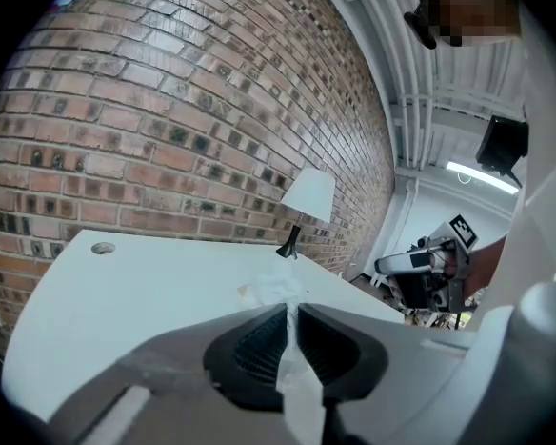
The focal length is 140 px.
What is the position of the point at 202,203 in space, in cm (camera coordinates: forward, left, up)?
(42.8, 23.8, 6.1)

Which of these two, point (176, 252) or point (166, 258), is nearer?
point (166, 258)

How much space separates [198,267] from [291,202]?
13.78 inches

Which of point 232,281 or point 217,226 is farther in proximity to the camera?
point 217,226

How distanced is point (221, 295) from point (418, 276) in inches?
13.60

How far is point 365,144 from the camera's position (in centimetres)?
101.2

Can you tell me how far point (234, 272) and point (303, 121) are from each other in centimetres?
65.2

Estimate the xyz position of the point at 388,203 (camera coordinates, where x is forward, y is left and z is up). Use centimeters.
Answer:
(254.6, -231.6, 43.2)

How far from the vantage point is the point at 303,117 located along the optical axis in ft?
1.835

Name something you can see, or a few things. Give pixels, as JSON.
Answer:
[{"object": "wad", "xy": [275, 291]}, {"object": "brick wall", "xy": [169, 106]}]

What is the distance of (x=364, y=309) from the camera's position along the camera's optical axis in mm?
336

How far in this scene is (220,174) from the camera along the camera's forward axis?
437 mm

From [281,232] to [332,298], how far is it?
16.00 inches

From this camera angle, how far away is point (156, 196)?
33.5 cm

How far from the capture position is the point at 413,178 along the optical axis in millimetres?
2076

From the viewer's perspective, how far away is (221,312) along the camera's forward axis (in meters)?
0.212

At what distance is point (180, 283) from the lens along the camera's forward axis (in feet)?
0.777

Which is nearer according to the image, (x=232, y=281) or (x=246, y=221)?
(x=232, y=281)
